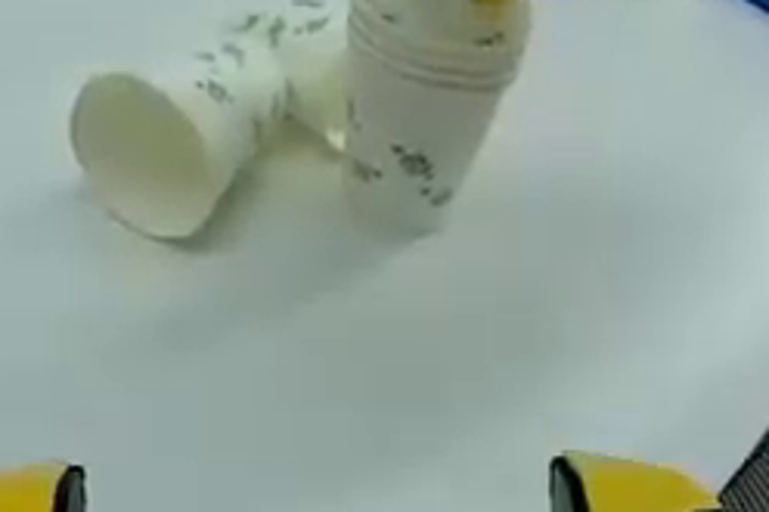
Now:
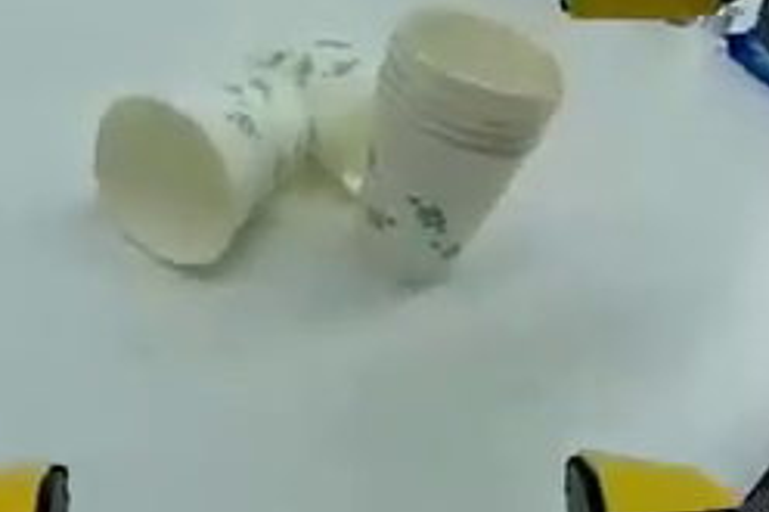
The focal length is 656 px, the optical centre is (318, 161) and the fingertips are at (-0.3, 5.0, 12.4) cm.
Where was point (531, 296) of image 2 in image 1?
[527, 238]
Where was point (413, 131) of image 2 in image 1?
[388, 77]
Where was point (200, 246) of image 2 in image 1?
[182, 218]
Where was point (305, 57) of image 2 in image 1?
[278, 18]
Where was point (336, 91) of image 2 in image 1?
[310, 49]
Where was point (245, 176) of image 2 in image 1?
[220, 142]
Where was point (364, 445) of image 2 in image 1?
[361, 404]
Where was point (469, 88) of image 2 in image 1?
[439, 24]
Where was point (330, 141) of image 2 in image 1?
[309, 99]
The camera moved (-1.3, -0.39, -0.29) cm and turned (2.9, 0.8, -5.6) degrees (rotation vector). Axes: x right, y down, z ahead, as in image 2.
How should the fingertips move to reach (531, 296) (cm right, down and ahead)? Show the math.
Match in image 1: (527, 238)
Lens distortion: too large to triangulate
Depth by eye ≈ 30.6 cm
Right of the camera ≈ 10.5 cm
Down from the camera ≈ 6.6 cm
Offset = (right, down, depth) - fingertips = (10.5, 6.6, 30.6) - (-0.3, 5.0, 12.4) = (10.8, 1.6, 18.2) cm
Between the fingers? no
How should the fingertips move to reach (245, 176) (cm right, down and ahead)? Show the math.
Match in image 1: (220, 142)
Lens distortion: small
Corrected for the turn = (220, 142) rotated by (-2.9, -0.8, 5.6) degrees = (211, 165)
Shift in x = 211 - 245 = -34 px
Pixels from centre = 211 - 318 = -107 px
Depth = (focal length * move right - pixels from centre * move ahead) / shift = (656 * (-1.3) - (-107) * (-0.29)) / (-34) = (-852.8 - 31.03) / (-34) = -883.83 / (-34) = 26.0 cm
Right of the camera = (x - centre x) * depth / focal length = (245 - 318) * 26.0 / 656 = -2.9 cm
Down from the camera = (y - centre y) * depth / focal length = (176 - 161) * 26.0 / 656 = 0.6 cm
Offset = (right, down, depth) - fingertips = (-2.9, 0.6, 26.0) - (-0.3, 5.0, 12.4) = (-2.6, -4.4, 13.6) cm
Between the fingers? no
